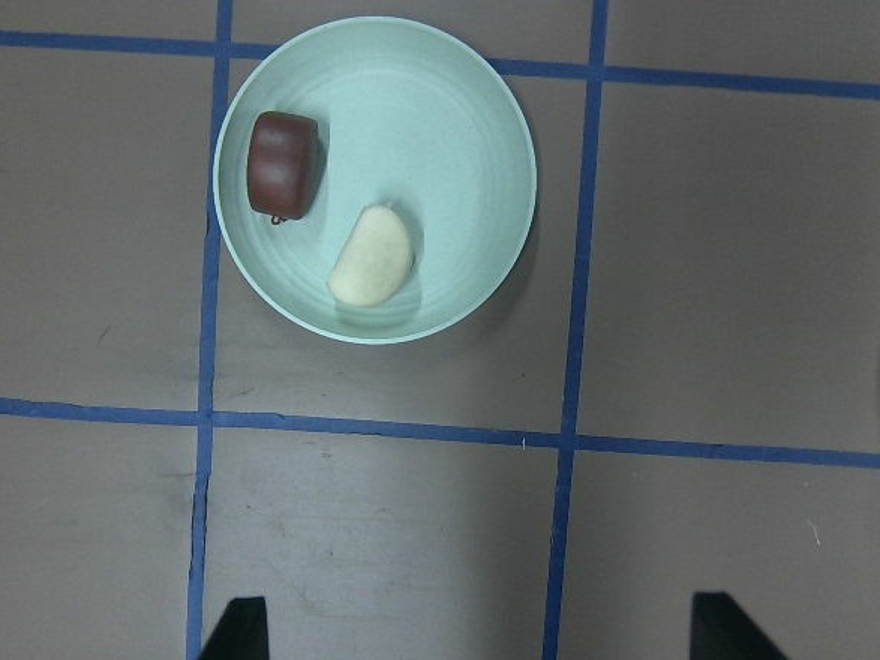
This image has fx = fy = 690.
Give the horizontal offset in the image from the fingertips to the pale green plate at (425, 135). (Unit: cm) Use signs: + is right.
-1.0
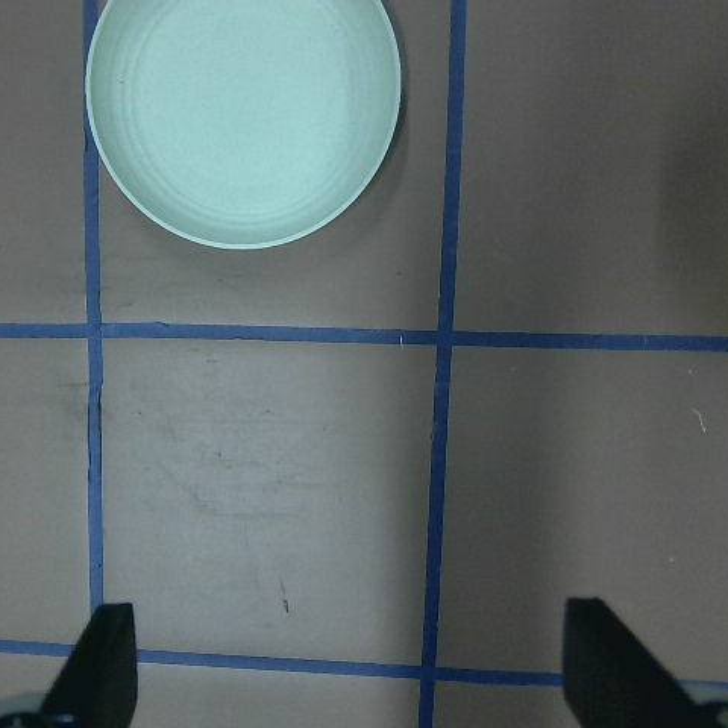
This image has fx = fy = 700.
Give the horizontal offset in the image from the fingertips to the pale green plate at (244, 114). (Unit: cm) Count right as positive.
-4.3
